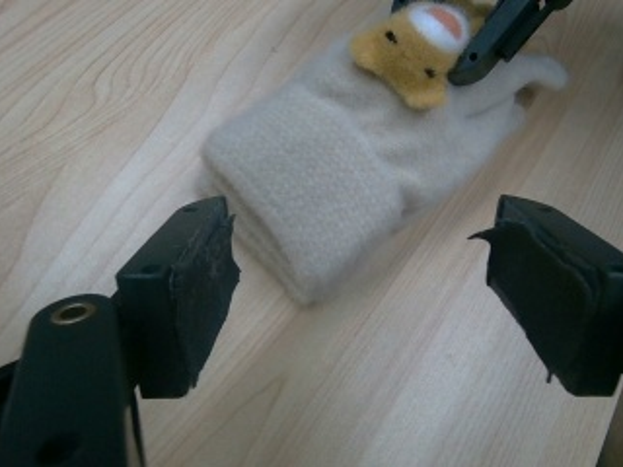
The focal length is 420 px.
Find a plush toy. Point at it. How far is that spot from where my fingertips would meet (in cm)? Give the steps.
Where the fingertips would meet: pixel (370, 241), depth ~ 11.2 cm
Plush toy: pixel (409, 49), depth ~ 15.6 cm
Forward = object depth - fingertip depth = 15.6 - 11.2 = 4.4 cm
Right of the fingertips ~ 1.9 cm
Down from the fingertips ~ -7.0 cm
Distance = sqrt(forward**2 + right**2 + down**2) = sqrt(4.4**2 + 1.9**2 + (-7.0)**2) = 8.5 cm
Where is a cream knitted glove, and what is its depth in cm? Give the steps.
Pixel: (333, 160)
Edge pixels: (321, 57), (439, 199)
Size in pixels = sqrt((439 - 321)**2 + (199 - 57)**2) = 185 px
Actual size ~ 7.7 cm
Depth = focal length * actual size / size in pixels = 420 * 7.7 / 185 = 17.5 cm
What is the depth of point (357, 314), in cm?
18.3
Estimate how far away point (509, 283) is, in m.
0.10
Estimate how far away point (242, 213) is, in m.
0.17
